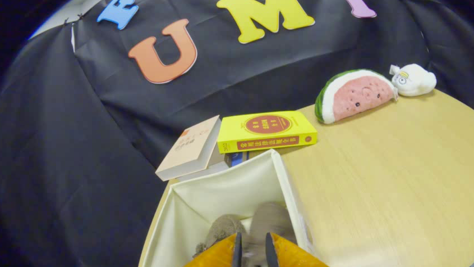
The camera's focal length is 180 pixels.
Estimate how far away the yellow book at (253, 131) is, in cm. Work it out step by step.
Real size ≈ 26.9 cm
Edge pixels: (218, 135), (313, 126)
Size in pixels = sqrt((313 - 218)^2 + (135 - 126)^2) = 95 px
Depth = focal length * real size / size in pixels = 180 * 26.9 / 95 = 51.0 cm
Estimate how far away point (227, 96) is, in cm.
75.7
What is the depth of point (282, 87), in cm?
74.2
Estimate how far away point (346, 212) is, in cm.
28.8
